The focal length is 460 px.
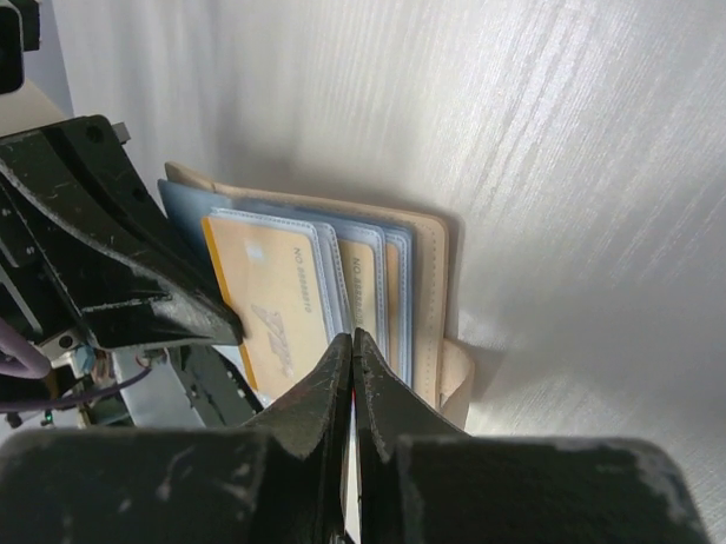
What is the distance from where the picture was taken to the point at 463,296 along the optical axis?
0.14m

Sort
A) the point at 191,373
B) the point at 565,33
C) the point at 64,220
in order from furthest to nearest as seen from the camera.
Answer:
the point at 191,373 > the point at 64,220 > the point at 565,33

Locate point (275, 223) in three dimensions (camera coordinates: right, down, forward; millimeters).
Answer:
(-29, -16, 154)

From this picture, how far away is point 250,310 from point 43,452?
15.3cm

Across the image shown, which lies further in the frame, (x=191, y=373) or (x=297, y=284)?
(x=191, y=373)

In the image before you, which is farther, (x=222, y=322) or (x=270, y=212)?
(x=222, y=322)

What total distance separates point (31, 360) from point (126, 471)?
20.2 centimetres

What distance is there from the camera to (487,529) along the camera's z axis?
0.03 m

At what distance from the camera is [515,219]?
0.396 feet

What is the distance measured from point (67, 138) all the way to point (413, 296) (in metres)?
0.16

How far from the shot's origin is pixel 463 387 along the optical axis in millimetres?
145

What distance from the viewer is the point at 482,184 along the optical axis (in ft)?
0.41

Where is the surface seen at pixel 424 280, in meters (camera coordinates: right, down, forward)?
(0.019, 0.003, 0.143)

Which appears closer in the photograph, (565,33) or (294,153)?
(565,33)

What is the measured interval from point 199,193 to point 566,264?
141 millimetres

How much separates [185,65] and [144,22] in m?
0.07

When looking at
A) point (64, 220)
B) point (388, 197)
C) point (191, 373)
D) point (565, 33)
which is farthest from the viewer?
point (191, 373)

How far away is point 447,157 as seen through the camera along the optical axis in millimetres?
133

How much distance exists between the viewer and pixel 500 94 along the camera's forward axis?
115mm

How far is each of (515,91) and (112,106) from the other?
415mm

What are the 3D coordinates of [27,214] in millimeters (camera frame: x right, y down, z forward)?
(-140, -24, 191)

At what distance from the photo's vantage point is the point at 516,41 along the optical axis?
0.11 metres

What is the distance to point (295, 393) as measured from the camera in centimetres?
9.3
